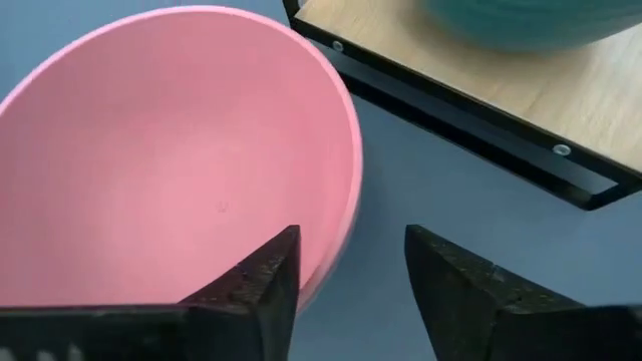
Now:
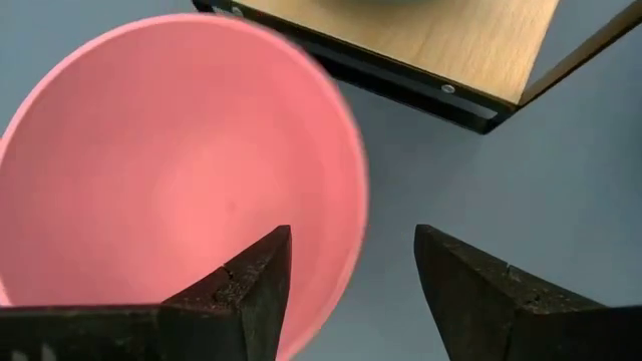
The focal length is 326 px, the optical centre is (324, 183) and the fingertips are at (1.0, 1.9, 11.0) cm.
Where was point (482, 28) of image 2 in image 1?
[605, 91]
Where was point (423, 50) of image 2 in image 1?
[537, 105]
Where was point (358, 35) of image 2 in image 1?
[466, 82]
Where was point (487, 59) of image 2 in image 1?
[611, 124]
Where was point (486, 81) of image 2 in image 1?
[610, 146]
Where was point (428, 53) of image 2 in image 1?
[543, 109]
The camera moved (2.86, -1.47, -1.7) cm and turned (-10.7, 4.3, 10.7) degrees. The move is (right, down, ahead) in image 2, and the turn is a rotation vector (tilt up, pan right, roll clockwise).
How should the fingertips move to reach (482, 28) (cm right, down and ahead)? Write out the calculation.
Match in image 1: (605, 91)
Lens distortion: small
Without the rotation = (605, 91) rotated by (10.7, -4.3, -10.7) degrees = (559, -23)
Shift in x = 559 - 482 = 77 px
Pixels from centre = 559 - 324 = 235 px
Depth = (focal length × move right - pixels from centre × move ahead) / shift = (326 × 2.86 - 235 × (-1.7)) / 77 = (932.36 - (-399.5)) / 77 = 1331.86 / 77 = 17.3 cm
Right of the camera = (x - centre x) × depth / focal length = (482 - 324) × 17.3 / 326 = 8.4 cm
Down from the camera = (y - centre y) × depth / focal length = (28 - 183) × 17.3 / 326 = -8.2 cm
Offset = (right, down, depth) - fingertips = (8.4, -8.2, 17.3) - (1.0, 1.9, 11.0) = (7.4, -10.1, 6.3) cm
If I closed now, would that point be between the fingertips? no
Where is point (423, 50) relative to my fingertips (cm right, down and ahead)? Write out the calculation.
Match in image 1: (537, 105)
Lens distortion: small
Without the rotation = (537, 105) rotated by (10.7, -4.3, -10.7) degrees = (494, 4)
Shift in x = 494 - 423 = 71 px
Pixels from centre = 494 - 324 = 170 px
Depth = (focal length × move right - pixels from centre × move ahead) / shift = (326 × 2.86 - 170 × (-1.7)) / 71 = (932.36 - (-289)) / 71 = 1221.36 / 71 = 17.2 cm
Right of the camera = (x - centre x) × depth / focal length = (423 - 324) × 17.2 / 326 = 5.2 cm
Down from the camera = (y - centre y) × depth / focal length = (50 - 183) × 17.2 / 326 = -7.0 cm
Offset = (right, down, depth) - fingertips = (5.2, -7.0, 17.2) - (1.0, 1.9, 11.0) = (4.2, -8.9, 6.2) cm
If I closed now, would that point be between the fingertips? no
